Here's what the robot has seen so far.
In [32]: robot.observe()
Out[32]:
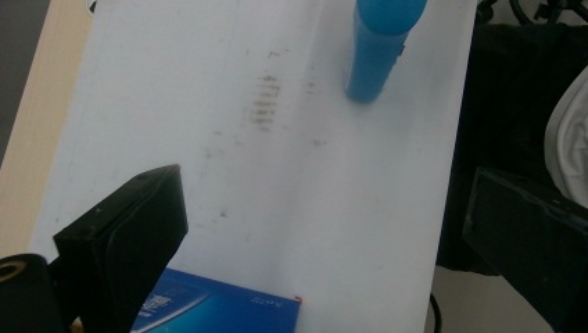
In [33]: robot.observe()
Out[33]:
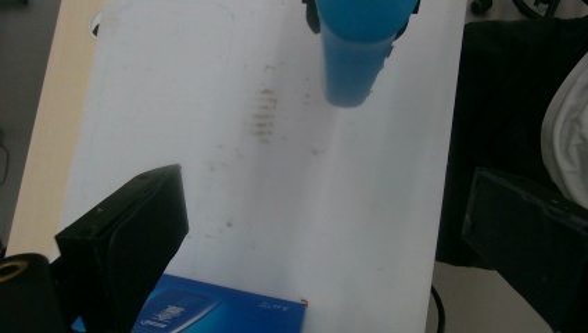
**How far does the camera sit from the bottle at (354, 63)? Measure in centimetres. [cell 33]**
about 18.3 cm

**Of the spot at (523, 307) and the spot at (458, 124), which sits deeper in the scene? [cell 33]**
the spot at (523, 307)

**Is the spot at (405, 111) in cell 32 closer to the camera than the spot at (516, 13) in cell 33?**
yes

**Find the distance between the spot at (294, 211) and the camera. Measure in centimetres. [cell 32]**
about 36.5 cm

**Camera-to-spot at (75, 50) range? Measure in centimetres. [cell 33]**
about 45.8 cm

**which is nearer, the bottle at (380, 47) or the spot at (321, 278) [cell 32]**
the bottle at (380, 47)

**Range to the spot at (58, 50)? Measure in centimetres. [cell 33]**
about 46.3 cm

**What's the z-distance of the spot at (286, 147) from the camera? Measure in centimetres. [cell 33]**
about 39.2 cm

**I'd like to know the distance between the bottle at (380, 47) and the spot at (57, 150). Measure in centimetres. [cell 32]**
about 42.5 cm

